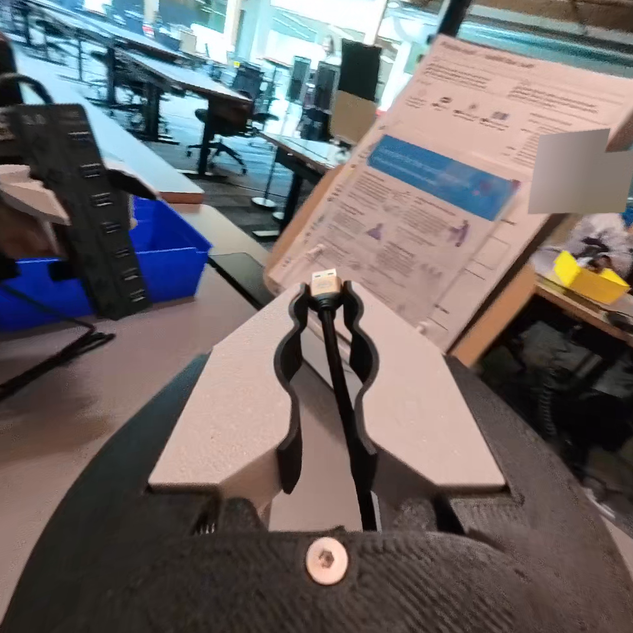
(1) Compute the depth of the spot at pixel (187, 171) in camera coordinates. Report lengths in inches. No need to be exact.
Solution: Around 138 in.
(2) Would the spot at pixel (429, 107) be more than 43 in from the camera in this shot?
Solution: No
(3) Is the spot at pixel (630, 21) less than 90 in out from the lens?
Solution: No
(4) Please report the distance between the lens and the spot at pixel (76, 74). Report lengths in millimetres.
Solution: Its depth is about 4411 mm.
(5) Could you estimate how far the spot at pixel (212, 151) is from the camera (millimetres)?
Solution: Close to 4163 mm.
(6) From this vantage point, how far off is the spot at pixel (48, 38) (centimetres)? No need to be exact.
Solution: About 465 cm.
